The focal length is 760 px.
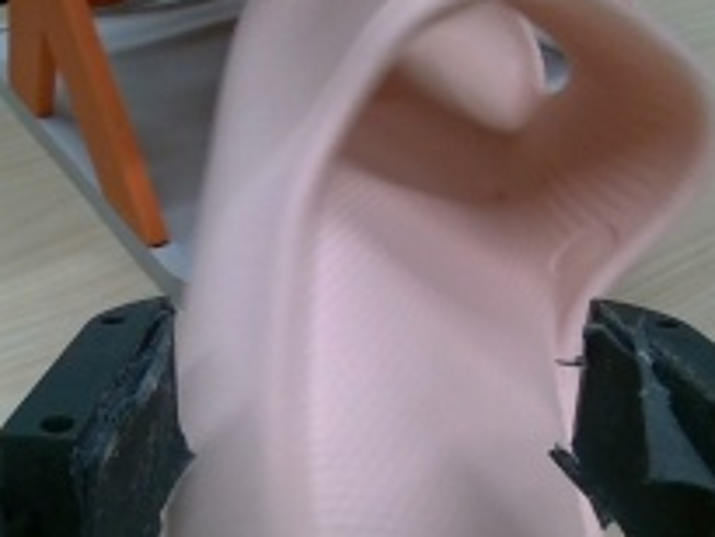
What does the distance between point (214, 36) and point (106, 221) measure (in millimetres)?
162

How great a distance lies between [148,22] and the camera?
40.1 cm

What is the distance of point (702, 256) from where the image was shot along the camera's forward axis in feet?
0.873

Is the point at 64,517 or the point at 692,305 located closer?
the point at 64,517

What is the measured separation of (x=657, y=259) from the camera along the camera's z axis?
26.2 centimetres

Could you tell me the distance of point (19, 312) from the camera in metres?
0.226

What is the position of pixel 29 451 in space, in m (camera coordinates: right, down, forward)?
(-0.030, 0.017, 0.066)

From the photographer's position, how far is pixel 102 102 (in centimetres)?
23.0

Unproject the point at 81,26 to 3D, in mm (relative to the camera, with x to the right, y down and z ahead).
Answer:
(-83, -73, 229)

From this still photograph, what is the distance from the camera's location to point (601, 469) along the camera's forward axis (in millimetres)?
96

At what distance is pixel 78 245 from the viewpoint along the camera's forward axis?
25.5 cm

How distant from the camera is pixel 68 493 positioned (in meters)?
0.066

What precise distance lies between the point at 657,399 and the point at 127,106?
0.284m

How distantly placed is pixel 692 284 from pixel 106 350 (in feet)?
0.710

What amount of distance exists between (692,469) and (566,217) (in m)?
0.135

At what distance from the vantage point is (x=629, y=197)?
0.663 ft

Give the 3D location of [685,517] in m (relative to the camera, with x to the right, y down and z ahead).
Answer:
(0.033, 0.025, 0.077)

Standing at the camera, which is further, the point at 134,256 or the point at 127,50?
the point at 127,50

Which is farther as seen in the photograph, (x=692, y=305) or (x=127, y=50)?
(x=127, y=50)

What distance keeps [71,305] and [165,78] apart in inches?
6.02

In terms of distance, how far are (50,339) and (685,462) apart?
18.6 centimetres

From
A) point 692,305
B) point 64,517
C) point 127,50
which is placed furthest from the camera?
point 127,50

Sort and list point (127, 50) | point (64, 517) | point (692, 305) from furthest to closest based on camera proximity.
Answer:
point (127, 50) > point (692, 305) > point (64, 517)
